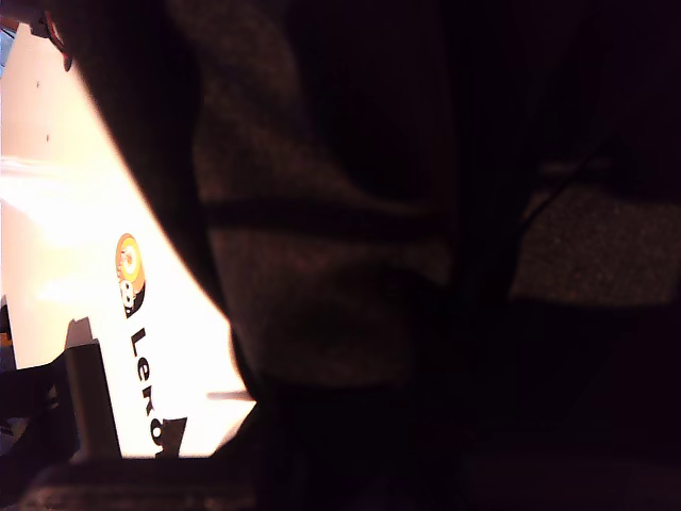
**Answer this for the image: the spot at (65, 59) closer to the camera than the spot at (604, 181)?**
No.

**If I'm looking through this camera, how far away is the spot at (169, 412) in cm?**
26.7 cm.

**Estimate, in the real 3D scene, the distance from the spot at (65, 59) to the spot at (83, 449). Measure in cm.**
27.1 cm.

